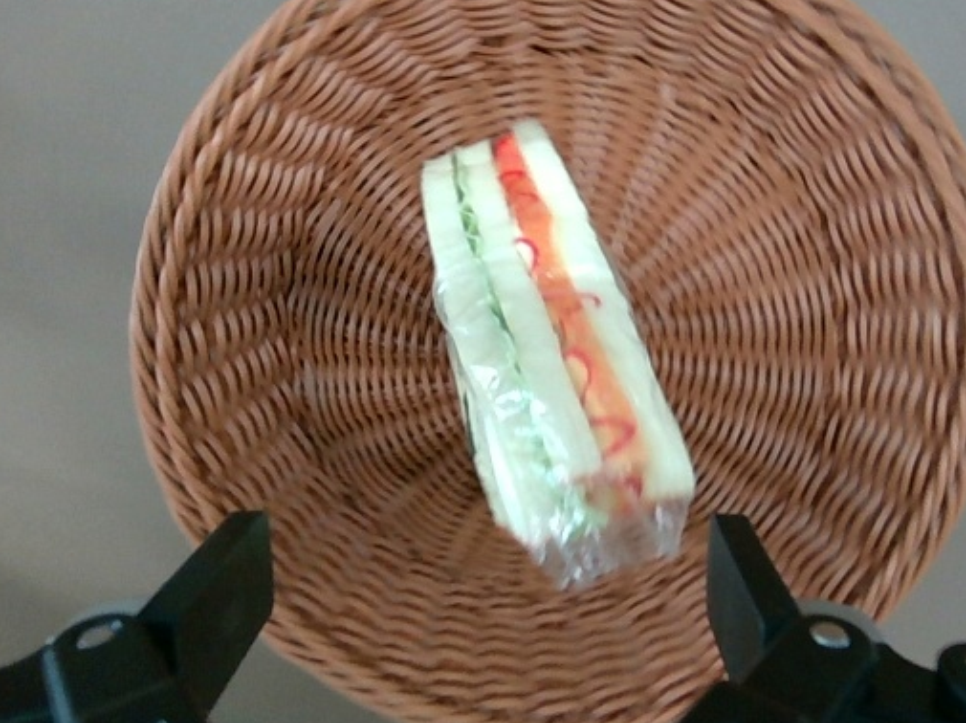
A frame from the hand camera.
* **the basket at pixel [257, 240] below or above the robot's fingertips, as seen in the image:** above
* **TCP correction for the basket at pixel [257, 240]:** left by 9 centimetres and up by 5 centimetres
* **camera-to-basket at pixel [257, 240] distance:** 27 centimetres
